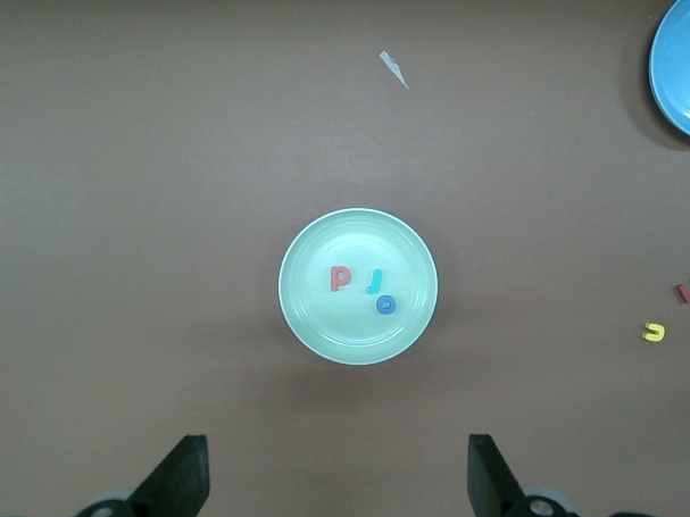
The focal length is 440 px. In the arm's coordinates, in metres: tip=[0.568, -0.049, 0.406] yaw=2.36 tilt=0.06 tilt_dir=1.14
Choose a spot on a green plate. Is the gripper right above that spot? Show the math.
Green plate: pixel (357, 281)
Going straight down, the gripper lands at: (352, 280)
Gap right in the image: about 0.006 m
Gap up in the image: about -0.002 m
Image right, in the arm's axes = (cos(yaw), sin(yaw)) = (cos(2.36), sin(2.36)) = (-0.710, 0.704)
Image up, in the arm's axes = (-sin(yaw), cos(yaw)) = (-0.704, -0.710)
Move = gap right * image right + gap up * image up = 0.006 * (-0.710, 0.704) + (-0.002) * (-0.704, -0.710) = (-0.003, 0.006) m
New position = tip + move = (0.568, -0.049) + (-0.003, 0.006) = (0.565, -0.043) m
Distance to move = sqrt((-0.003)^2 + 0.006^2) = 0.007 m
Lined up (within 0.02 m)? 0.007 < 0.02, so yes
